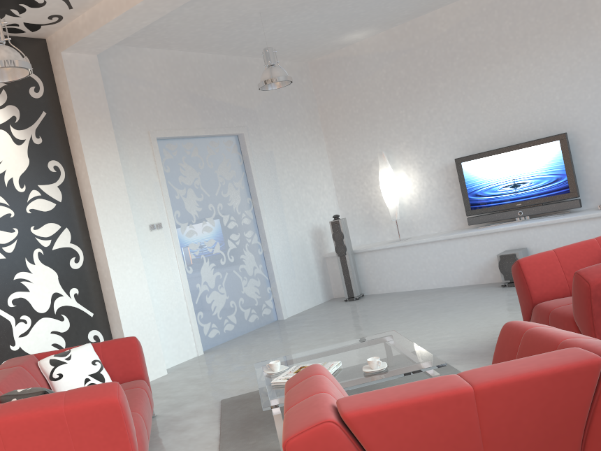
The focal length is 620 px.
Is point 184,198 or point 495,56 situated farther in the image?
point 495,56

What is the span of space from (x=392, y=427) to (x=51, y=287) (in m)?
4.63

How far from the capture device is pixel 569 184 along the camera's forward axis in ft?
23.5

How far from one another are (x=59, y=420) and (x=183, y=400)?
7.30ft

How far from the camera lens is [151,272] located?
21.5ft

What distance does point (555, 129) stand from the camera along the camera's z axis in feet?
24.2

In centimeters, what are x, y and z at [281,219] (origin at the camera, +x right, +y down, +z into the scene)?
(-25, -8, 835)

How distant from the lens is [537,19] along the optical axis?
7.32 meters

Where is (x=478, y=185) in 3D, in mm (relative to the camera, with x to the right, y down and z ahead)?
(2225, -499, 7807)

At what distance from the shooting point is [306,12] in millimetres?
6967

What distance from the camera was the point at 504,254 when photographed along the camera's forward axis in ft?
23.1

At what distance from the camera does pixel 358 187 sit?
9.16 meters

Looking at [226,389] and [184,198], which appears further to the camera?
[184,198]

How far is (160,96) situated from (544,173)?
179 inches

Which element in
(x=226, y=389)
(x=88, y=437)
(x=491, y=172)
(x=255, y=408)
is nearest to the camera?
(x=88, y=437)

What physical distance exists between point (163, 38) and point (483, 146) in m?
4.14

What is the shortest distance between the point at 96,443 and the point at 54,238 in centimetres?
315

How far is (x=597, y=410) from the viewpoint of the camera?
6.06 ft

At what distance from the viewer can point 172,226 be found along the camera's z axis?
6.84 meters

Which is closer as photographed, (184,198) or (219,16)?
(219,16)

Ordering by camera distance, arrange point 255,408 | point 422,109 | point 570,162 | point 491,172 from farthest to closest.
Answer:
point 422,109 > point 491,172 > point 570,162 > point 255,408

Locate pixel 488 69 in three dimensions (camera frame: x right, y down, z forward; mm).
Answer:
(2339, -1936, 7755)

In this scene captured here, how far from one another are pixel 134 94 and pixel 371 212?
389 centimetres
